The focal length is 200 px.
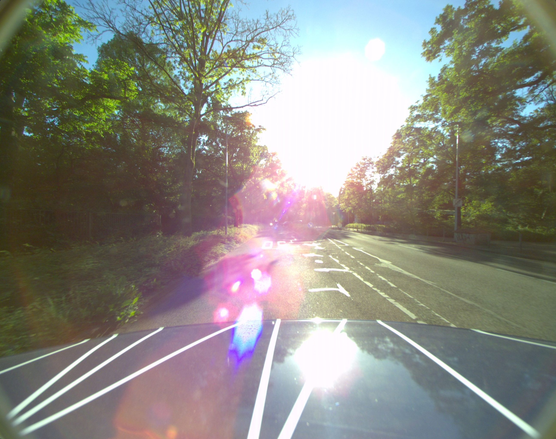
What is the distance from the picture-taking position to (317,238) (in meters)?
17.3

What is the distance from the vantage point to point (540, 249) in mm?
11166

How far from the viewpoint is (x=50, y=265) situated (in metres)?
3.79

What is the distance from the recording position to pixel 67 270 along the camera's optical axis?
374 centimetres

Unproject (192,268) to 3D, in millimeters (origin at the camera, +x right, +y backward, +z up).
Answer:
(-2549, -5769, -1374)

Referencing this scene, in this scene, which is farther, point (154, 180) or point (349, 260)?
point (154, 180)

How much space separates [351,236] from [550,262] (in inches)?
503

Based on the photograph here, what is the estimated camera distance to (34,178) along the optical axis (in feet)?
34.8

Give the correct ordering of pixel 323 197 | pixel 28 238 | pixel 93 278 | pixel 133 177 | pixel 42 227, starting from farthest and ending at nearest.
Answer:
1. pixel 323 197
2. pixel 133 177
3. pixel 42 227
4. pixel 28 238
5. pixel 93 278

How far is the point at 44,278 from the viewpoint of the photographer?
326 centimetres

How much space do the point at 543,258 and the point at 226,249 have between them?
48.3ft

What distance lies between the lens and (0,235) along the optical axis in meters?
5.73

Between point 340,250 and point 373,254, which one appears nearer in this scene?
point 373,254

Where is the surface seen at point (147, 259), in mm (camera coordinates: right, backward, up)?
(-3534, -5263, -1009)

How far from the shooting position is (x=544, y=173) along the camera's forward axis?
13979 millimetres

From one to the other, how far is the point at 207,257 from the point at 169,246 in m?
1.40

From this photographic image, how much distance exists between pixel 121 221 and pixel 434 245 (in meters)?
20.2

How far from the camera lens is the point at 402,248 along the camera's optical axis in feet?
40.1

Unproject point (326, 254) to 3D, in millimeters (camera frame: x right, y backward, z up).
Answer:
(2340, -9601, -1601)

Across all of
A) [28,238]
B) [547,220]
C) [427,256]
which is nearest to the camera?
[28,238]

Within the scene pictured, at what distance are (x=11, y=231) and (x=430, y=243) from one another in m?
21.6

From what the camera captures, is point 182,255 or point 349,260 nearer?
point 182,255

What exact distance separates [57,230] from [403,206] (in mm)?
26957
